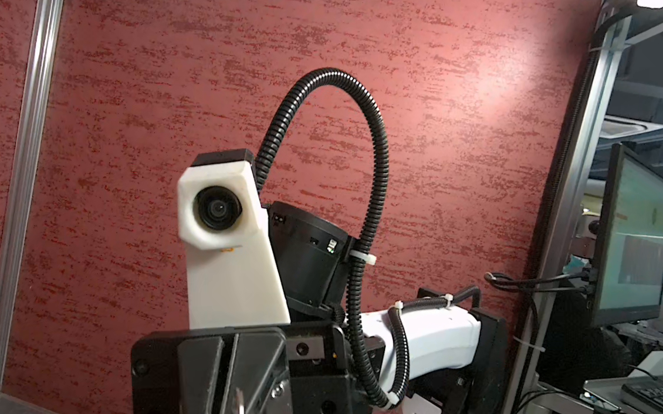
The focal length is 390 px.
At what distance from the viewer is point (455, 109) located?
783 millimetres

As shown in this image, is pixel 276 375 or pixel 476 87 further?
pixel 476 87

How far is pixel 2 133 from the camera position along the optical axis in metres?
0.67

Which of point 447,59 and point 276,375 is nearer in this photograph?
point 276,375

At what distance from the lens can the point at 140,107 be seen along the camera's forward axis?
2.461ft

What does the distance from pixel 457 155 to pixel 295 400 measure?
671mm

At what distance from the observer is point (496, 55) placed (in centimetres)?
78.3

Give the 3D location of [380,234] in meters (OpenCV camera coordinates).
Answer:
(0.082, 0.048, 0.783)

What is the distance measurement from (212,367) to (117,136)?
74.8 centimetres

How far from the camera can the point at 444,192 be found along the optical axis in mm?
787

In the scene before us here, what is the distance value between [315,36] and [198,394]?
726 millimetres

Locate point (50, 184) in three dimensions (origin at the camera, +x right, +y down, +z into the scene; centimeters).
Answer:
(-60.6, -4.7, 74.6)

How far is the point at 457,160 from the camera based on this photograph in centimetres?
78.7

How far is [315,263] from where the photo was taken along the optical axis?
0.27 metres

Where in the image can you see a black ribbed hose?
[381,155]

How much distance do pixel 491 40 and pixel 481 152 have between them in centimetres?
18.4

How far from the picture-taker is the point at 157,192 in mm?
759
